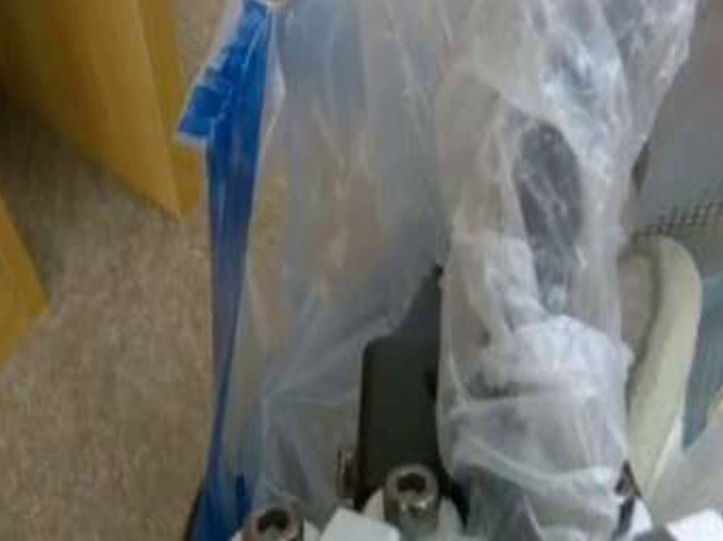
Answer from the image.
Prompt: Which is nearest the camera out of the spot at (468, 112) and the spot at (121, 213)? Answer in a sentence.
Response: Of the spot at (468, 112) and the spot at (121, 213), nearest the camera position is the spot at (468, 112).

Prompt: how far away is the crumpled liner at (530, 213) from the spot at (567, 203)
Use millimeters. Answer in a sentence.
Response: In the real scene, the spot at (567, 203) and the crumpled liner at (530, 213) are separated by 5 millimeters, point to point.

Prompt: Which sits further from the lens, the spot at (33, 39) or the crumpled liner at (530, 213)? Answer in a sentence.
Response: From the camera's viewpoint, the farther of the crumpled liner at (530, 213) and the spot at (33, 39) is the spot at (33, 39).

